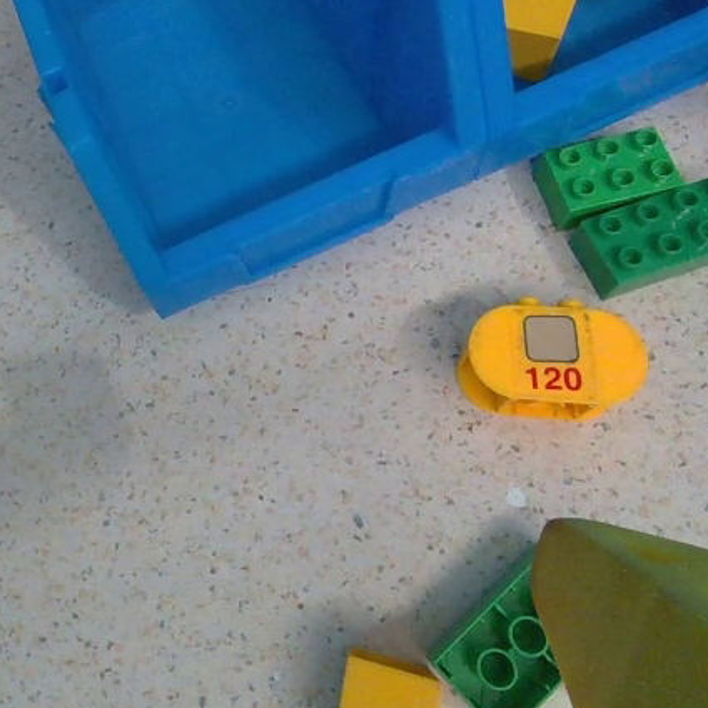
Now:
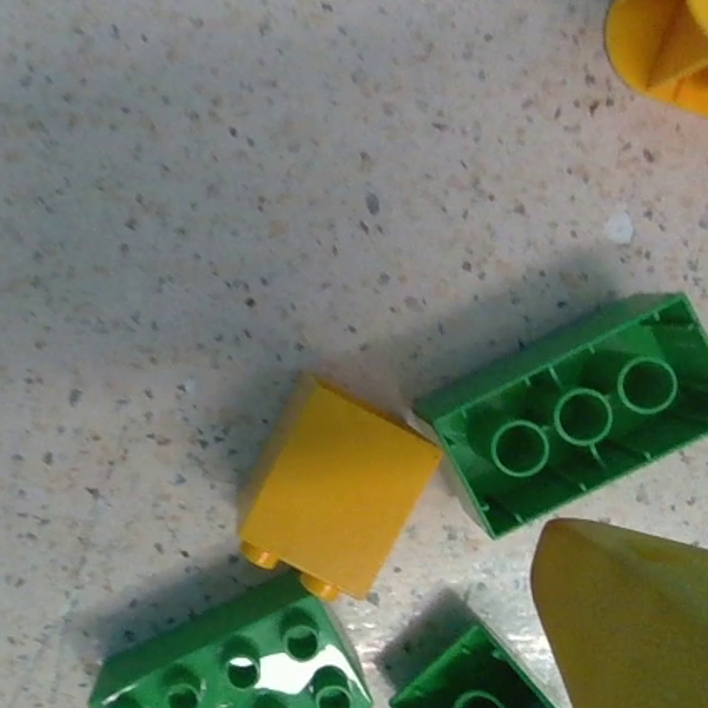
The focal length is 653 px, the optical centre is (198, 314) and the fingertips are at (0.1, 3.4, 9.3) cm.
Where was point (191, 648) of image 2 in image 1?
out of view
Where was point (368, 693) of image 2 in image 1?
out of view
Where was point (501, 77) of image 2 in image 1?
[409, 425]
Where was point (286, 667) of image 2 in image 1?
out of view
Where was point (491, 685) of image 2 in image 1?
out of view
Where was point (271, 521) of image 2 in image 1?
out of view
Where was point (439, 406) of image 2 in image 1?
[440, 650]
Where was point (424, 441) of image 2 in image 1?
[432, 681]
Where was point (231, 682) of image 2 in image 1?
out of view
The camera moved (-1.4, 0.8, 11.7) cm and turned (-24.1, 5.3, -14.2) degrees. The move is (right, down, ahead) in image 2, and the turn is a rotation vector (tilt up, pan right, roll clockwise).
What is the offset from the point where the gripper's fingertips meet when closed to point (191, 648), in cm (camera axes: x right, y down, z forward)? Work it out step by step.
Same point in image 1: out of view, so can't triangulate
Depth ~ 16.1 cm
Right of the camera = (x - centre x) * depth / focal length = (191 - 198) * 16.1 / 653 = -0.2 cm
Down from the camera = (y - centre y) * depth / focal length = (648 - 314) * 16.1 / 653 = 8.2 cm
Offset = (right, down, depth) - fingertips = (-0.2, 8.2, 16.1) - (0.1, 3.4, 9.3) = (-0.3, 4.8, 6.8) cm
Between the fingers? no
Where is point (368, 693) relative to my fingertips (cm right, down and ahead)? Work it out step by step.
Same point in image 1: out of view, so can't triangulate
Depth ~ 15.7 cm
Right of the camera = (x - centre x) * depth / focal length = (368 - 198) * 15.7 / 653 = 4.1 cm
Down from the camera = (y - centre y) * depth / focal length = (693 - 314) * 15.7 / 653 = 9.1 cm
Offset = (right, down, depth) - fingertips = (4.1, 9.1, 15.7) - (0.1, 3.4, 9.3) = (4.0, 5.7, 6.4) cm
Between the fingers? no
